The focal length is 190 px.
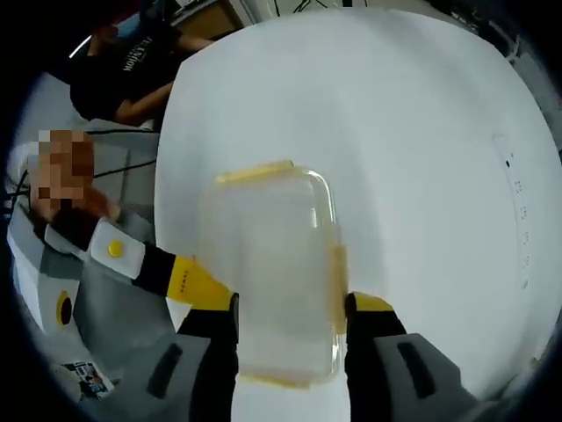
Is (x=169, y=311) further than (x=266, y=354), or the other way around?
(x=169, y=311)

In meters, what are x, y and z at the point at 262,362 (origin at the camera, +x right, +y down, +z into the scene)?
(-0.033, 0.192, 0.181)

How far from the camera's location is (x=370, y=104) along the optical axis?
188 mm

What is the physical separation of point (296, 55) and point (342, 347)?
0.420m

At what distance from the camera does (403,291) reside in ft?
0.510

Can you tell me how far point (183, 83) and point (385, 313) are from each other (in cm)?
50.7

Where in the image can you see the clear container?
(268,264)

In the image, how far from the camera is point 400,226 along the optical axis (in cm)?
16.5

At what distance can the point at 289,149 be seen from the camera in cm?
20.6

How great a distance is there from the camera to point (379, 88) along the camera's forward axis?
0.186 metres

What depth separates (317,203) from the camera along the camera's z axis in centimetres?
18.9

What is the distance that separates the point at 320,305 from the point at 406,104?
268mm

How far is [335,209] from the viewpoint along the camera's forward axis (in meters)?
0.185

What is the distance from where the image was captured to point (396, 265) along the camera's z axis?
16.2 centimetres

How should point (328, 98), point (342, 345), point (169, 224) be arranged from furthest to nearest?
1. point (169, 224)
2. point (328, 98)
3. point (342, 345)

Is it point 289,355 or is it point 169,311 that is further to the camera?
point 169,311

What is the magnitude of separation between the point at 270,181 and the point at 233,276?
0.118 meters

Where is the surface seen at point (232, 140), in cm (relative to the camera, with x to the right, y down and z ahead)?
(-7.4, -9.8, 22.8)
